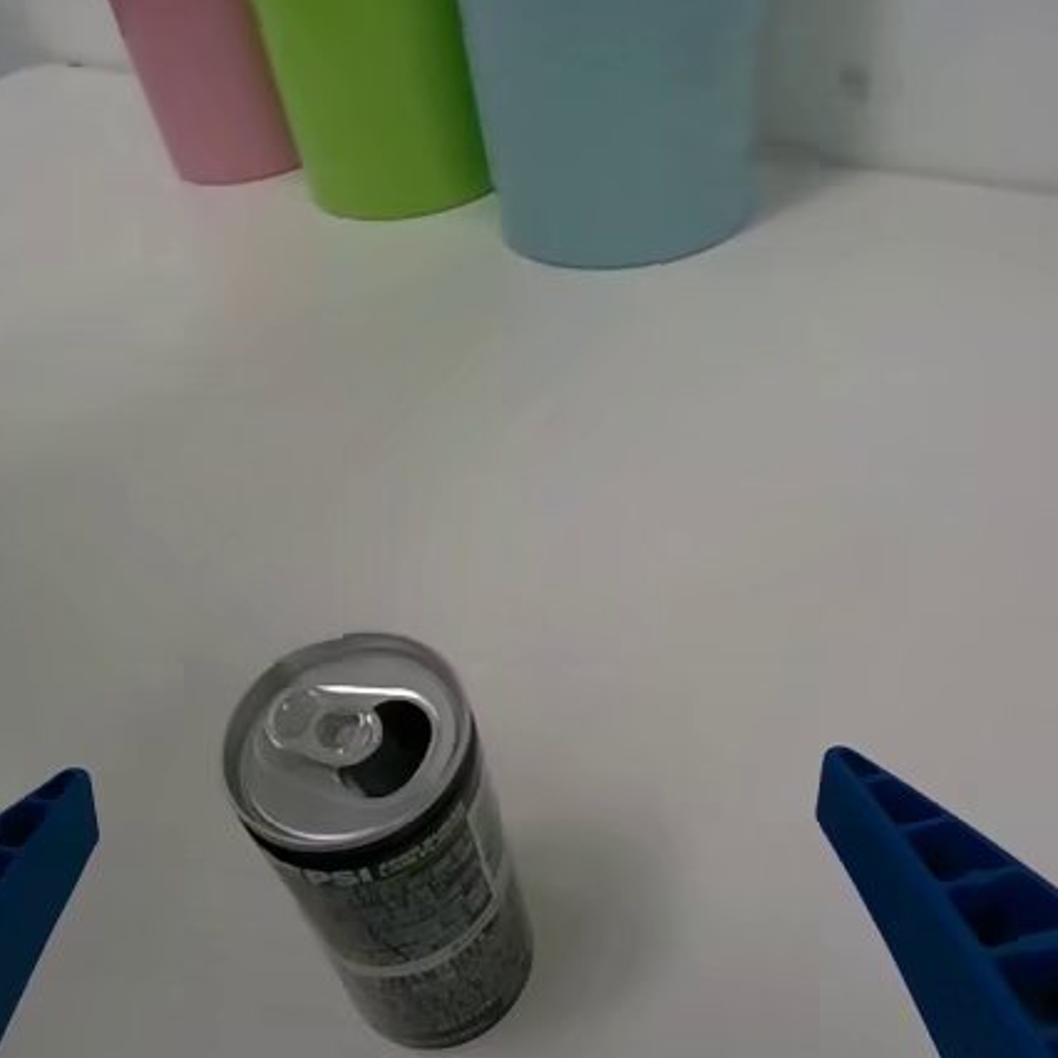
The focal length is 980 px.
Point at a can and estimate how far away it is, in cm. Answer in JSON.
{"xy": [383, 840], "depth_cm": 18.1}
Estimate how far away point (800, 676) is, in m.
0.309
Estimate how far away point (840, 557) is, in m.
0.344
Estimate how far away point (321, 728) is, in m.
0.200
